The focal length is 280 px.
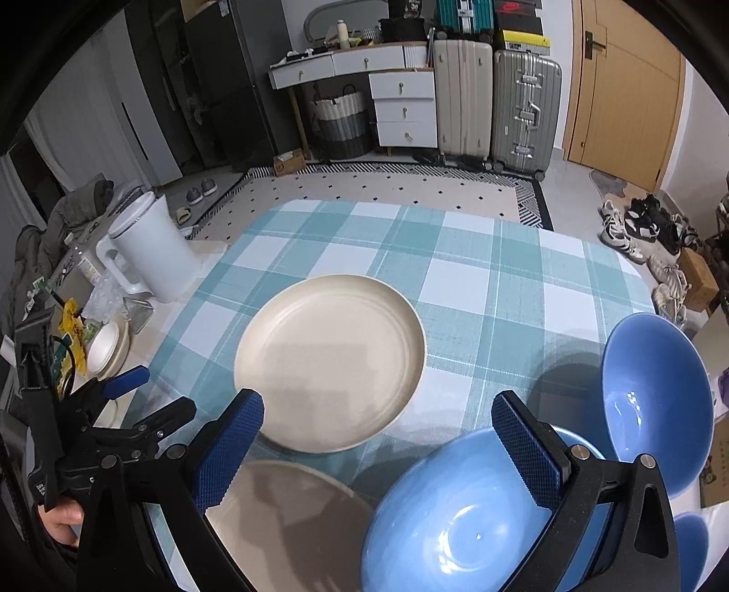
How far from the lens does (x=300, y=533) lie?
189 mm

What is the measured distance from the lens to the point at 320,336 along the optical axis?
32.0 centimetres

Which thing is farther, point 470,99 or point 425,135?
point 425,135

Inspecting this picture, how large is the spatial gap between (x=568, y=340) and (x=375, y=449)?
0.25 metres

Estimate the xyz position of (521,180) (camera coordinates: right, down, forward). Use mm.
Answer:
(869, -806, 1391)

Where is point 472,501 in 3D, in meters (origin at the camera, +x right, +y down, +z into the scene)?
(0.080, 0.158, 0.187)

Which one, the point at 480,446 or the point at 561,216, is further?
the point at 561,216

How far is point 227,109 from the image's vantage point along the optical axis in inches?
59.05

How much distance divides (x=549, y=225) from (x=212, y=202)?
7.167 ft

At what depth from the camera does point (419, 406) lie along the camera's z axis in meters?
0.27

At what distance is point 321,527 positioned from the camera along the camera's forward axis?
191mm

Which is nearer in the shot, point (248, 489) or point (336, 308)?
point (248, 489)

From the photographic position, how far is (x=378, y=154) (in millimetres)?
1728

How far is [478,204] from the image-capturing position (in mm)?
1266

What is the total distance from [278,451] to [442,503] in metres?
0.17

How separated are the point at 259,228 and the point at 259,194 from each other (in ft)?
4.62

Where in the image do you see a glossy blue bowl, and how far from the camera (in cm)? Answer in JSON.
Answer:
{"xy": [460, 523], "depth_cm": 18.7}

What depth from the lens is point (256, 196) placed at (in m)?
1.62
